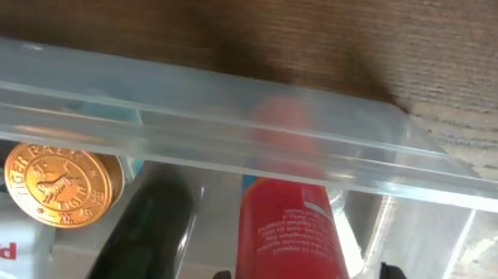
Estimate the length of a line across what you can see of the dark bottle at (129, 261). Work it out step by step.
Actual span: about 3.1 cm
Endpoints: (100, 253), (176, 276)
Span in the image = sqrt((176 - 100)^2 + (276 - 253)^2) = 79 px
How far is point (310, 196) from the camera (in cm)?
11.0
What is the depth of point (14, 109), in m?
0.097
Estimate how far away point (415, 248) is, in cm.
17.9
